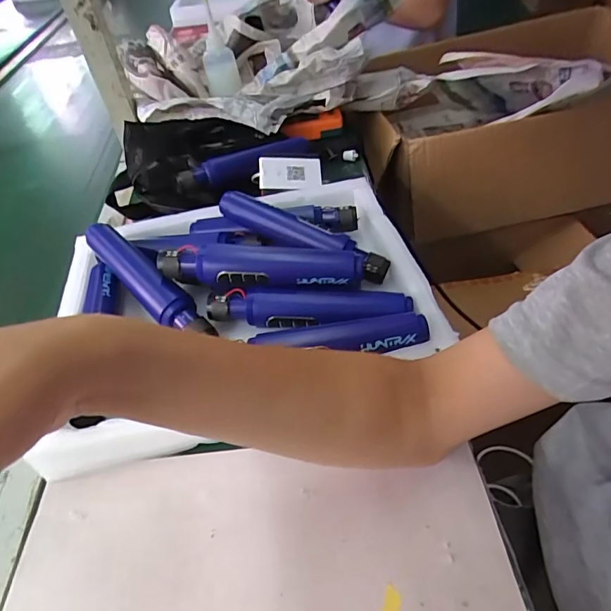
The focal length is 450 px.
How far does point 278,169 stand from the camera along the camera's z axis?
0.581 m

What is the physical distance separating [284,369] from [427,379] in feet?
0.348

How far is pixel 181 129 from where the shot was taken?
0.672 meters

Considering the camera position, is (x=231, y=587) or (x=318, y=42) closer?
(x=231, y=587)

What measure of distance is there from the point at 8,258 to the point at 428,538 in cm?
95.5

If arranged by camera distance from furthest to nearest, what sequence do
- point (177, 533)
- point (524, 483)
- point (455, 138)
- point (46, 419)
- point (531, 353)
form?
point (455, 138) → point (524, 483) → point (177, 533) → point (531, 353) → point (46, 419)

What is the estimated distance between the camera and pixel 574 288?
27.0cm

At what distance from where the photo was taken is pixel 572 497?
420 mm

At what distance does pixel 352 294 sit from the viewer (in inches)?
16.43

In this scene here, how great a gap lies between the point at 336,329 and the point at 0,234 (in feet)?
2.621

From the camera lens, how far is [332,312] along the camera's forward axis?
41.5 cm

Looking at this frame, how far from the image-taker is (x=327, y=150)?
2.288 ft

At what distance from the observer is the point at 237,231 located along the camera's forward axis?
1.649ft

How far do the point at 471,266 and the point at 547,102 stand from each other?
29.7cm

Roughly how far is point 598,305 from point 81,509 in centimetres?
39.0

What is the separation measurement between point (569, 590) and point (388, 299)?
27.9 cm

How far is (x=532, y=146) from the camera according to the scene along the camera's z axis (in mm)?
713

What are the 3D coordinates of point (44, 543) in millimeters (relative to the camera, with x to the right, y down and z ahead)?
(-195, 179, 338)

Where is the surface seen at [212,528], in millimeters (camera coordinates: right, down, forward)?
(-69, 166, 335)

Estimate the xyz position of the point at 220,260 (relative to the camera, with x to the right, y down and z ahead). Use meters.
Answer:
(-0.079, -0.042, 0.421)

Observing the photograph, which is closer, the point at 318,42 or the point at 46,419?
the point at 46,419

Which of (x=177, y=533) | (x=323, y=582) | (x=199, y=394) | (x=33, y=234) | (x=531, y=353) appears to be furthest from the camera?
(x=33, y=234)

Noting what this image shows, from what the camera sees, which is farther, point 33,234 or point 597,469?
point 33,234
